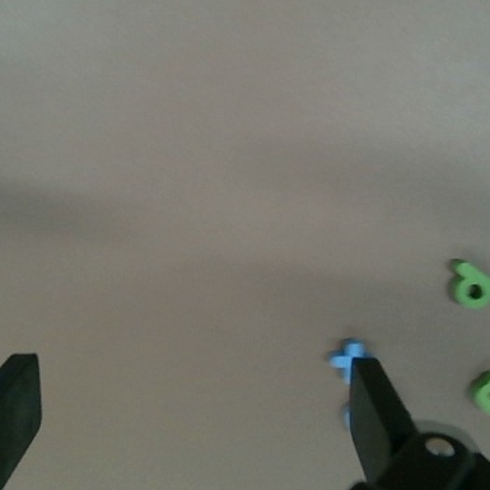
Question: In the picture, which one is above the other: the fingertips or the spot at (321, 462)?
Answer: the fingertips

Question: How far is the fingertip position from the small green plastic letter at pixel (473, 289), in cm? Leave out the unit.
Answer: 26.6

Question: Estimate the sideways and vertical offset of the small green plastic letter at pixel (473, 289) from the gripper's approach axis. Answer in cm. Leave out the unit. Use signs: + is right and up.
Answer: (17.5, -2.6)

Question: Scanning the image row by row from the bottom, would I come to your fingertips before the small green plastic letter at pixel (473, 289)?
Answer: yes

